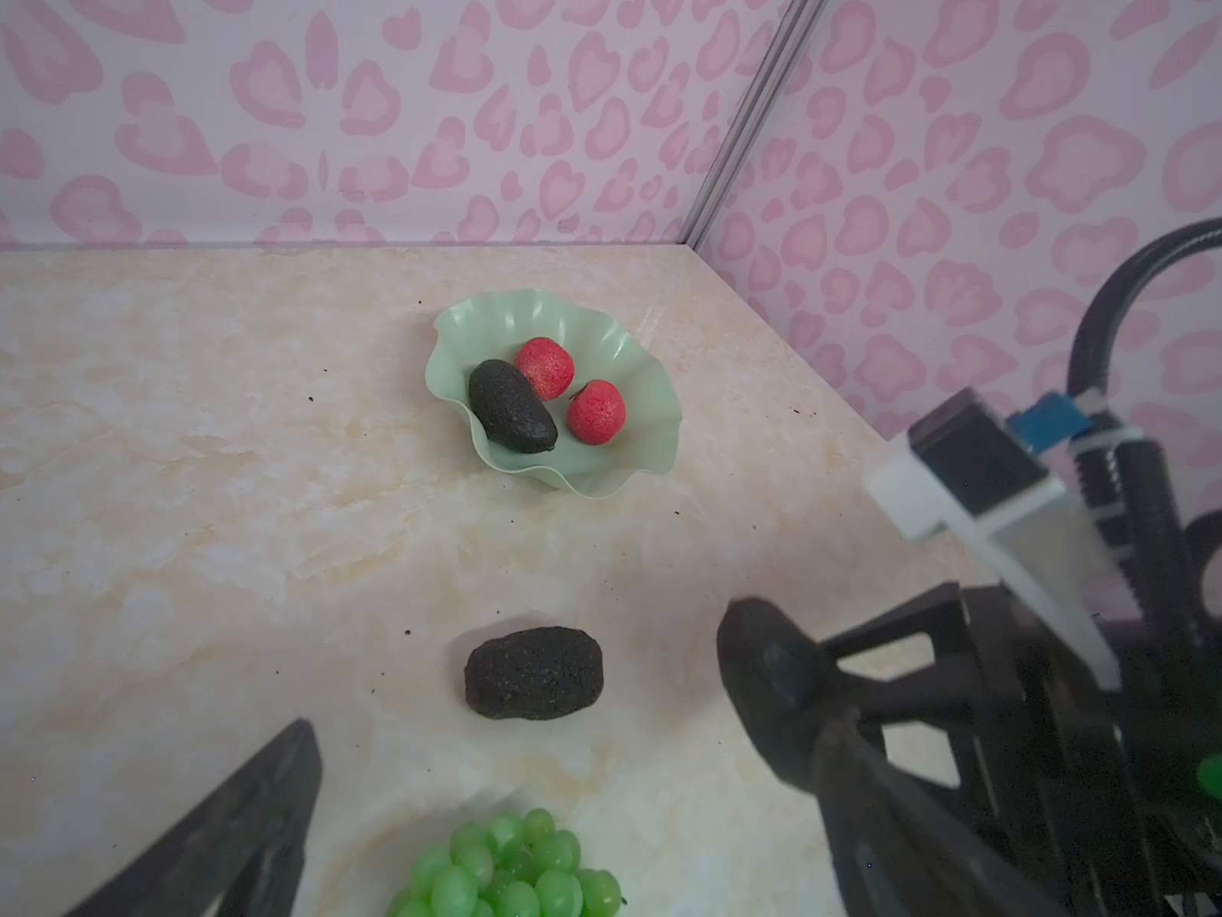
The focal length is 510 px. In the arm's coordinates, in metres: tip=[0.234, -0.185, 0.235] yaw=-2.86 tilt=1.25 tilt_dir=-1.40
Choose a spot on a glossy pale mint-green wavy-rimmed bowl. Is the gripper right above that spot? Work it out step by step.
Glossy pale mint-green wavy-rimmed bowl: pixel (492, 322)
Spot straight below the gripper: (426, 882)
Error right in the picture ≈ -0.005 m (measured parallel to the ground, though from here the point appears right of the landing spot)
Error up in the picture ≈ 0.386 m
Picture right, in the arm's axes = (cos(yaw), sin(yaw)) = (cos(-2.86), sin(-2.86)) = (-0.961, -0.278)
Picture up, in the arm's axes = (-sin(yaw), cos(yaw)) = (0.278, -0.961)
Move = error right × picture right + error up × picture up = -0.005 × (-0.961, -0.278) + 0.386 × (0.278, -0.961) = (0.112, -0.370) m
Target = tip + move = (0.234, -0.185) + (0.112, -0.370) = (0.346, -0.555) m
Length of the move = √(0.112² + (-0.370)²) = 0.387 m
Lined up (within 0.02 m)? 0.387 ≥ 0.02, so no
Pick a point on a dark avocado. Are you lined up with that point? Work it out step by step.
Dark avocado: pixel (507, 406)
Spot straight below the gripper: (426, 882)
Error right in the picture ≈ 0.016 m
Error up in the picture ≈ 0.291 m
Picture right, in the arm's axes = (cos(yaw), sin(yaw)) = (cos(-2.86), sin(-2.86)) = (-0.961, -0.278)
Picture up, in the arm's axes = (-sin(yaw), cos(yaw)) = (0.278, -0.961)
Move = error right × picture right + error up × picture up = 0.016 × (-0.961, -0.278) + 0.291 × (0.278, -0.961) = (0.066, -0.284) m
Target = tip + move = (0.234, -0.185) + (0.066, -0.284) = (0.300, -0.469) m
Length of the move = √(0.066² + (-0.284)²) = 0.292 m
Lined up (within 0.02 m)? 0.292 ≥ 0.02, so no
